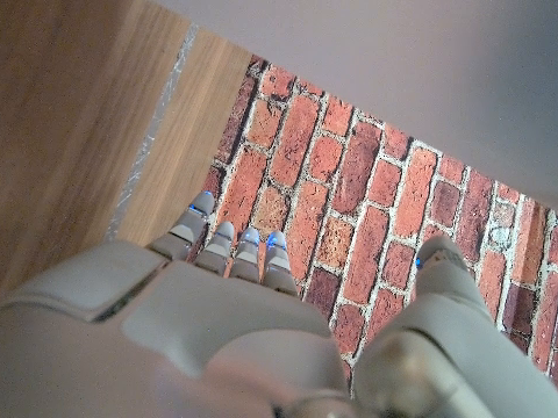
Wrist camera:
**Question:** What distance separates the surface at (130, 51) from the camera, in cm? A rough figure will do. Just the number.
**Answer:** 17

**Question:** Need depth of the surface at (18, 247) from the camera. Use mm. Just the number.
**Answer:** 134

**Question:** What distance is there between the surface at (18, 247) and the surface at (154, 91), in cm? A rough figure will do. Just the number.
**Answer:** 14

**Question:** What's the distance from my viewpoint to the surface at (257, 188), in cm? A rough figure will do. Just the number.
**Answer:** 50

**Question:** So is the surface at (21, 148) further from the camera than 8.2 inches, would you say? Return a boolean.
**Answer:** False

